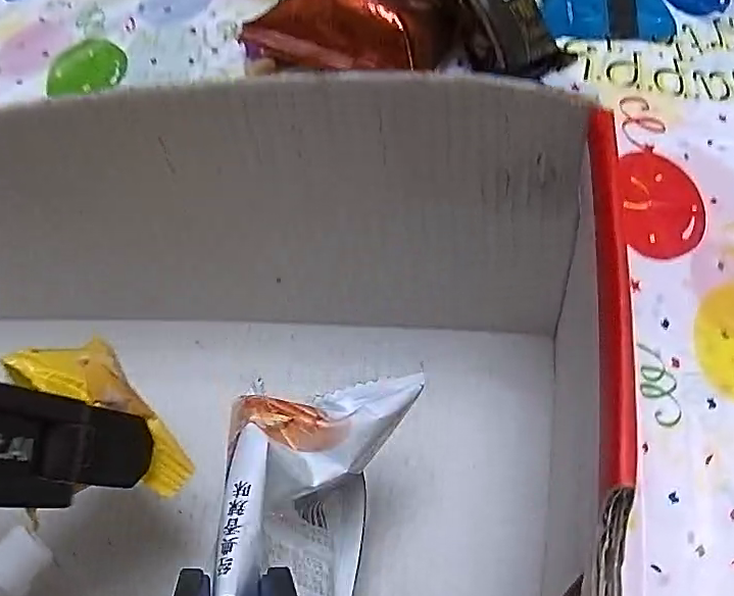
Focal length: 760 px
In this photo, of the spot at (713, 397) and the white sachet at (302, 480), the one closer to the camera is the white sachet at (302, 480).
Seen from the camera, the spot at (675, 472) lies at a depth of 23.2 centimeters.
From the viewpoint of this photo, the spot at (16, 187) is 22.1 centimeters away.
Along the camera's viewing axis, the spot at (100, 520) is 24.0 centimeters out.
From the lens, the spot at (233, 225) is about 23.1 centimeters away.
The spot at (389, 264) has a depth from the camera of 24.0 centimeters.
The camera sees the spot at (620, 42) at a depth of 33.9 centimeters.
